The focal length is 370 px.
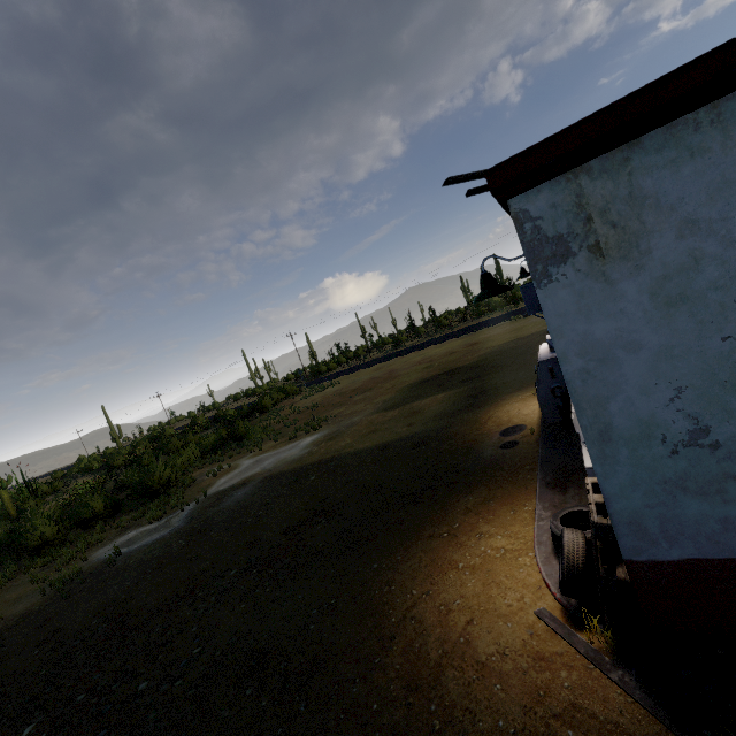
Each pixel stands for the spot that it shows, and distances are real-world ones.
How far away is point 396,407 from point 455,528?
11360mm

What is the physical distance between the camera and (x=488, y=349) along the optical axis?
23.2 metres

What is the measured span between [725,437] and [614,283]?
53.4 inches

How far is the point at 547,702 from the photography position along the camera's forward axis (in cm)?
313

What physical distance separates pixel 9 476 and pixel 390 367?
3475 centimetres

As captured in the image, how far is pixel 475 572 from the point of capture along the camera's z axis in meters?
4.94

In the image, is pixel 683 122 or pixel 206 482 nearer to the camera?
pixel 683 122

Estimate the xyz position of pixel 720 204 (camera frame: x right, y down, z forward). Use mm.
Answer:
(2264, -1052, 2363)

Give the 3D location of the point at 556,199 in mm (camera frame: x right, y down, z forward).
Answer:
(1398, -1253, 2736)

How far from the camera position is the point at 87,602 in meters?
9.66

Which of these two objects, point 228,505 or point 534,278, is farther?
point 228,505

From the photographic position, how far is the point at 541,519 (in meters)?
5.36

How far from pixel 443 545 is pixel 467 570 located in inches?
31.5

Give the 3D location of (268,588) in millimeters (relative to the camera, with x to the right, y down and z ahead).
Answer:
(-1819, 4028, 6730)

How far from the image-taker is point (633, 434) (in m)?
2.90

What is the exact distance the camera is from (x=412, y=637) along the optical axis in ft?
14.2

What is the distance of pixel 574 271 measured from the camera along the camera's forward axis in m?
2.80

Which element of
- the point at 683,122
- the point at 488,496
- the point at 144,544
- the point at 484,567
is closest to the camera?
the point at 683,122

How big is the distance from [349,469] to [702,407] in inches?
387

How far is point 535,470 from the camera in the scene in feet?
22.6

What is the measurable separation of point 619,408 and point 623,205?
4.94 ft

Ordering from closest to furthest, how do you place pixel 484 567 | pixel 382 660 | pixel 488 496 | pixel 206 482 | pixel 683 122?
1. pixel 683 122
2. pixel 382 660
3. pixel 484 567
4. pixel 488 496
5. pixel 206 482

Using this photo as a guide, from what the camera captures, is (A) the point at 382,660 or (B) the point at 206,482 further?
(B) the point at 206,482
